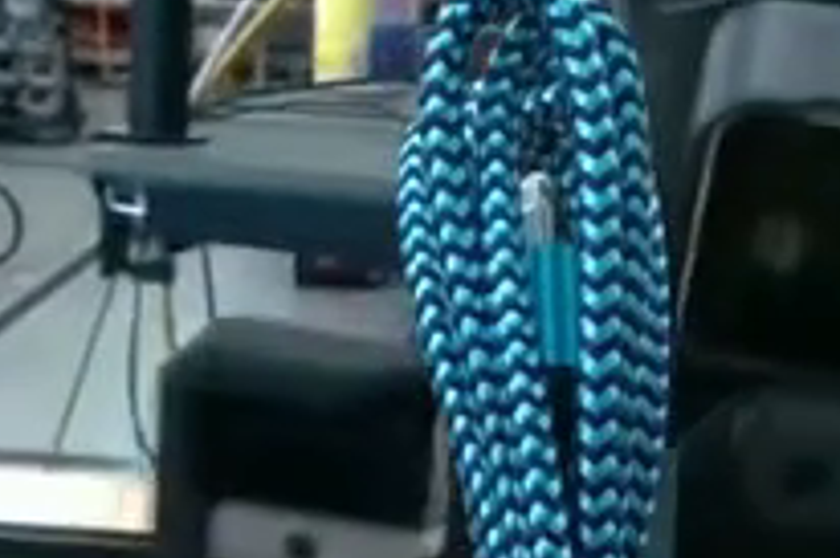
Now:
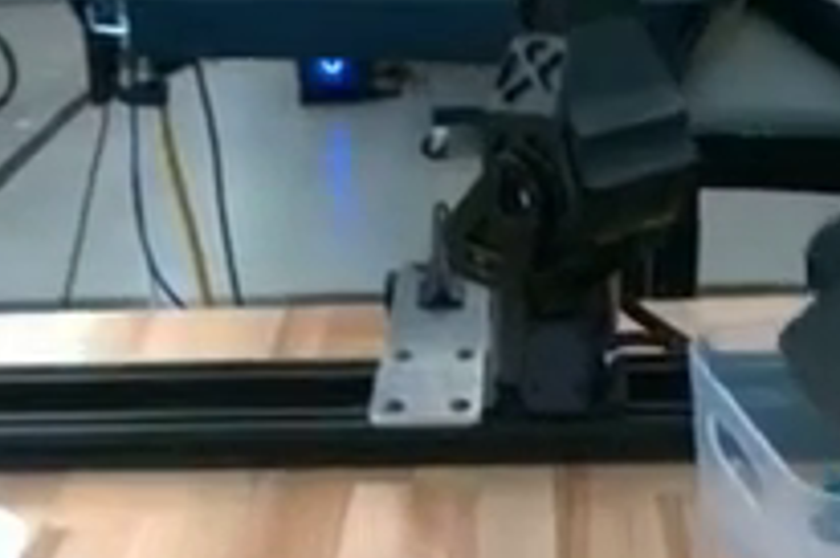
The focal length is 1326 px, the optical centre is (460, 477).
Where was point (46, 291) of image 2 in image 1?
[31, 444]
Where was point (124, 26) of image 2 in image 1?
[140, 207]
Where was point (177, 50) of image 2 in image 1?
[189, 234]
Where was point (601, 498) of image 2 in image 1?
out of view
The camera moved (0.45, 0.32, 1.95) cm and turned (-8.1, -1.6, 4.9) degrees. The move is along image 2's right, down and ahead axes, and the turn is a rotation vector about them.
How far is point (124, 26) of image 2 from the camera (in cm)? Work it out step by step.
Same point in image 1: (140, 207)
Lens distortion: small
With the camera's turn undone = (140, 207) rotated by (8.1, 1.6, -4.9) degrees = (137, 36)
Parallax in x = 137 - 124 = 13 px
Pixels from centre = 137 - 460 = -323 px
Depth = (focal length × move right - pixels from centre × move ahead) / parallax = (1326 × 0.45 - (-323) × 1.95) / 13 = (596.7 - (-629.85)) / 13 = 1226.55 / 13 = 94.3 cm
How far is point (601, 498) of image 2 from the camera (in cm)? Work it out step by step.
Same point in image 1: out of view, so can't triangulate
Estimated depth ≈ 56.8 cm
